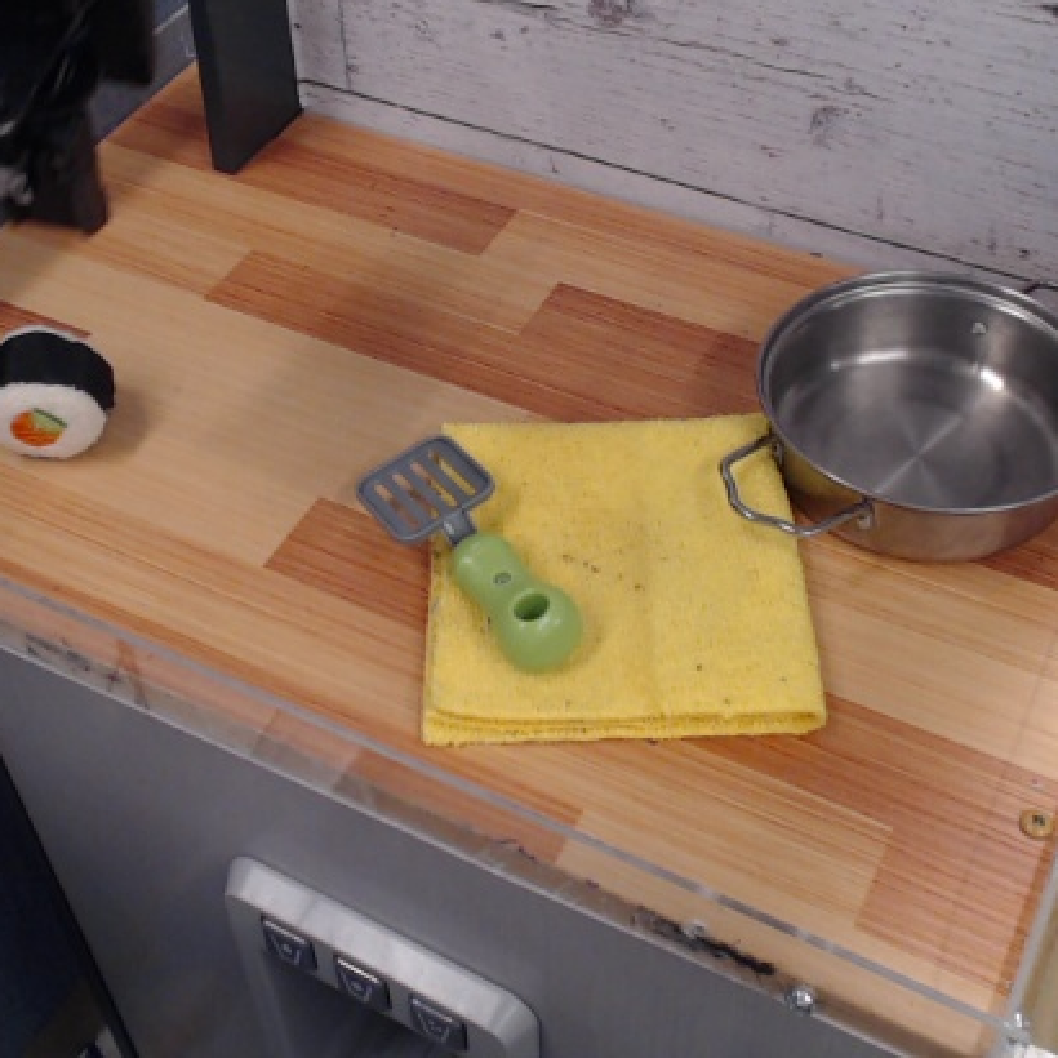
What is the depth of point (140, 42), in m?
0.444
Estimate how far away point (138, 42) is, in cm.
44.4
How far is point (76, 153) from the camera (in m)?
0.389
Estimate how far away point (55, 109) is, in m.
0.387
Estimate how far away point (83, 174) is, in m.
0.397
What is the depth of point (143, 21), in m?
0.438
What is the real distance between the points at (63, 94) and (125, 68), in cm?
5.5
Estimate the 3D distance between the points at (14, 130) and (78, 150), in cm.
2.4
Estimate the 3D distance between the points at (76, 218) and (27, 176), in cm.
3.4
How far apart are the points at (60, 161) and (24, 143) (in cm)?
1.0
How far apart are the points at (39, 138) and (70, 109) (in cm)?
1.4
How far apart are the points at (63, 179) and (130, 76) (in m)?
0.073
